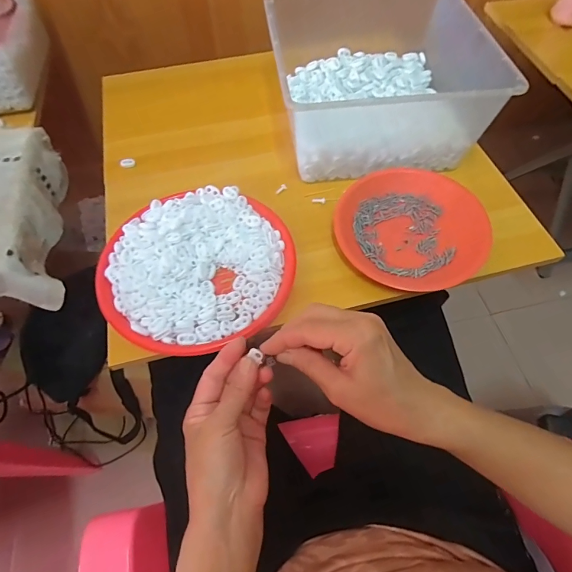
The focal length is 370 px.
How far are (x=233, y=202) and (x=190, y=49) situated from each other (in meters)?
0.55

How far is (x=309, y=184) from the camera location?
0.56 m

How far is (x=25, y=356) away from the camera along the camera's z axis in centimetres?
64.8

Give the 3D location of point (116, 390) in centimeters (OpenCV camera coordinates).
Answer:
(-31.9, 19.8, 69.2)

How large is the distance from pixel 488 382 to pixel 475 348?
88mm

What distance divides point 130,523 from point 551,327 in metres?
1.07

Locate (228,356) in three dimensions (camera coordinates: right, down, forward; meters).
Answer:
(-0.049, 0.060, 0.313)

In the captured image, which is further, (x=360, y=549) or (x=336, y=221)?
(x=336, y=221)

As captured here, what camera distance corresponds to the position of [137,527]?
1.153 feet

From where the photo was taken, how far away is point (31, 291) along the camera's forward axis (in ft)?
1.64

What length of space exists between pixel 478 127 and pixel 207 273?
416mm

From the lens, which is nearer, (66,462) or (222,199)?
(222,199)

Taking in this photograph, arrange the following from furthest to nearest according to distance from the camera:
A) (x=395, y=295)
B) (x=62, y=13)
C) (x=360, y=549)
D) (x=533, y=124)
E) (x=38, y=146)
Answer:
(x=533, y=124), (x=62, y=13), (x=38, y=146), (x=395, y=295), (x=360, y=549)

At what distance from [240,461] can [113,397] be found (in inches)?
20.67

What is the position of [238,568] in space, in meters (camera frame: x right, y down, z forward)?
(-0.034, 0.202, 0.262)

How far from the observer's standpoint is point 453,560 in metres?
0.31

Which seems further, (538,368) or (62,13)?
(538,368)

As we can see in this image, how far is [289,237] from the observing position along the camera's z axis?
1.556ft

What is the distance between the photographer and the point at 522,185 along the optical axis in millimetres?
1264

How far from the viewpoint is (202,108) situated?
2.022ft

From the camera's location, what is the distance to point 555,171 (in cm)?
117.7

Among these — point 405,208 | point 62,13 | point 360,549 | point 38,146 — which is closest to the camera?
point 360,549

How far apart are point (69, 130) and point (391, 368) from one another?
104.1 centimetres
